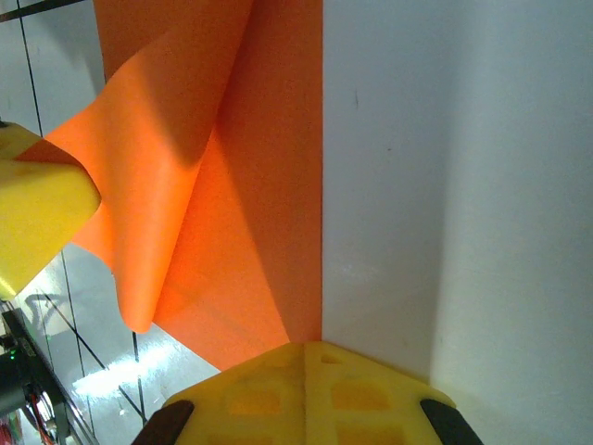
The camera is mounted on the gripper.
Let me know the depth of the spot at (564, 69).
Roughly 48 millimeters from the viewpoint.

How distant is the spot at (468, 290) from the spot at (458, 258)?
I get 6 millimeters.

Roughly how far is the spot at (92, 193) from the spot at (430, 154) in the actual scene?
Approximately 100 millimeters.

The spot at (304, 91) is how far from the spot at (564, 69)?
Straight line: 45 millimeters.

